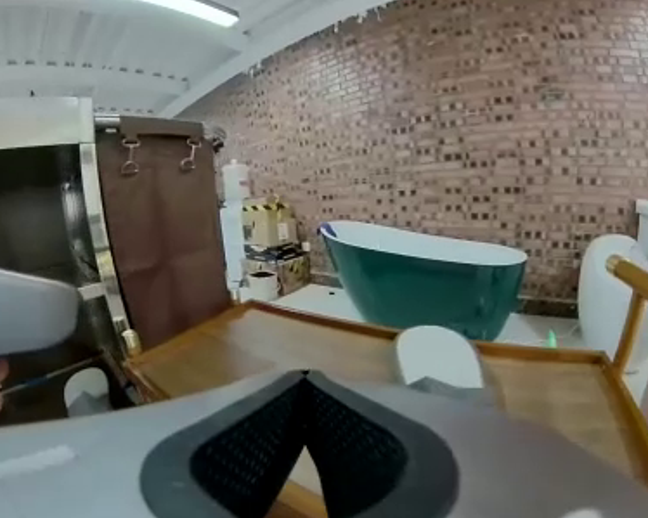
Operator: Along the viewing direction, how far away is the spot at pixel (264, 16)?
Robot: approximately 2104 millimeters
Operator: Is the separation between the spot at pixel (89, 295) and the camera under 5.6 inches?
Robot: no
